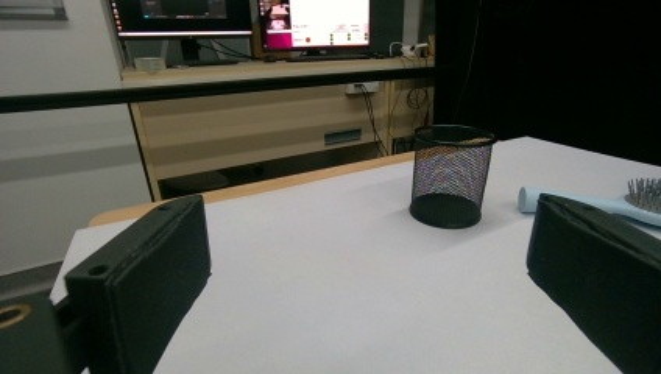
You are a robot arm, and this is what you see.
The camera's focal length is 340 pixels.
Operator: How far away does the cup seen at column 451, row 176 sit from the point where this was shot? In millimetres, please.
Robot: 352 mm.
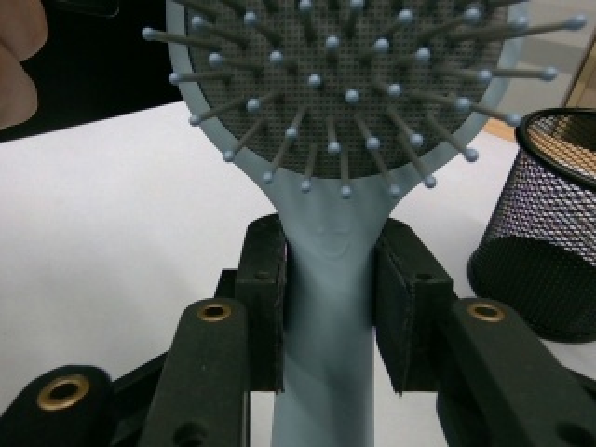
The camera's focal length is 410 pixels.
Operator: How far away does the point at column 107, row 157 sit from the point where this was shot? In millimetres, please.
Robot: 366 mm.
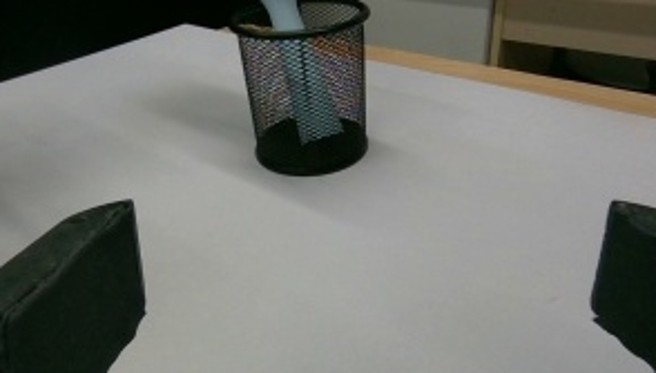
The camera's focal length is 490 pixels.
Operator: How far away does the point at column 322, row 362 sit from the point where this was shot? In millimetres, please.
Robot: 204 mm.
